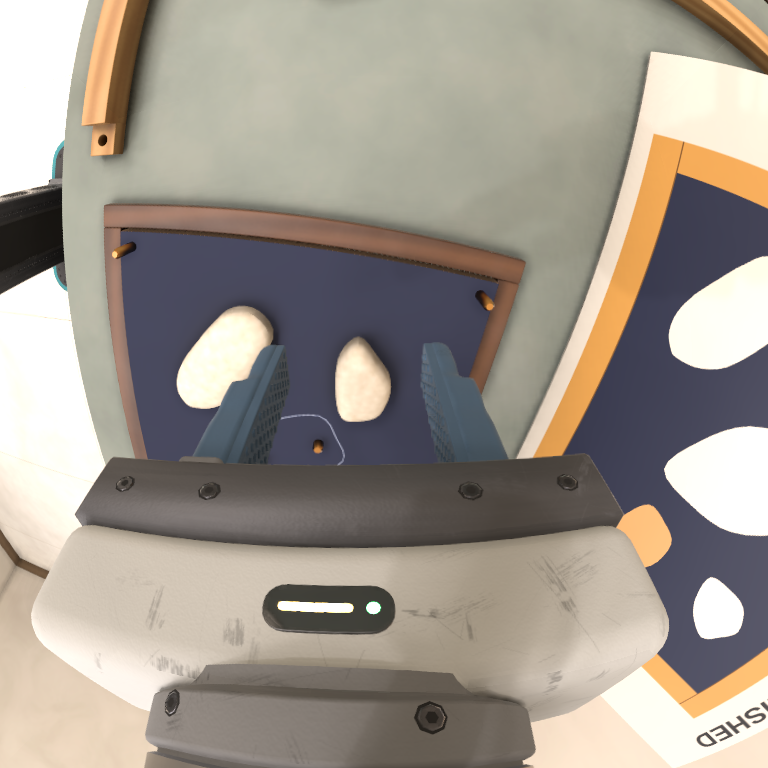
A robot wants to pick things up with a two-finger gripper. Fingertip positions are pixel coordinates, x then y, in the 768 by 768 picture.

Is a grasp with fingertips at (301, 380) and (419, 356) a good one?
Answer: Yes

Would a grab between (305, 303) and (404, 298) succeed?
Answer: No

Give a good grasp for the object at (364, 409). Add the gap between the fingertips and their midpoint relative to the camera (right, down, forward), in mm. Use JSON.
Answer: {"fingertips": [[318, 378], [408, 376]], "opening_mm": 53, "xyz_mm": [-12, -4, 231]}

